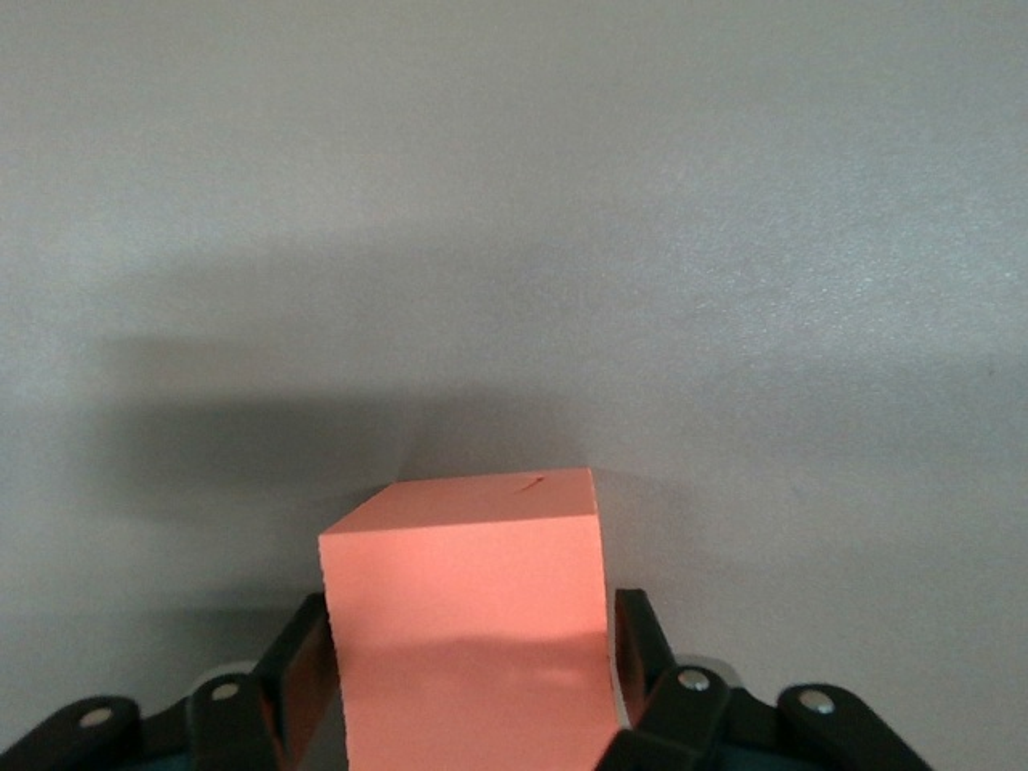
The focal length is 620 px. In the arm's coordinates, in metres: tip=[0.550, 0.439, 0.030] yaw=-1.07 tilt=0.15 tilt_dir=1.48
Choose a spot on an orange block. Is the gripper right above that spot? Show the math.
Orange block: at (466, 628)
Going straight down, the gripper lands at: (476, 614)
Error right in the picture ≈ 0.004 m
Error up in the picture ≈ 0.009 m (as if seen from straight overhead; perspective puts the point's pixel below the landing spot)
Picture right, in the arm's axes = (cos(yaw), sin(yaw)) = (cos(-1.07), sin(-1.07)) = (0.480, -0.877)
Picture up, in the arm's axes = (-sin(yaw), cos(yaw)) = (0.877, 0.480)
Move = error right · picture right + error up · picture up = 0.004 · (0.480, -0.877) + 0.009 · (0.877, 0.480) = (0.010, 0.001) m
New position = tip + move = (0.550, 0.439) + (0.010, 0.001) = (0.560, 0.440) m
Length of the move = √(0.010² + 0.001²) = 0.010 m
Lined up (within 0.02 m)? 0.010 < 0.02, so yes
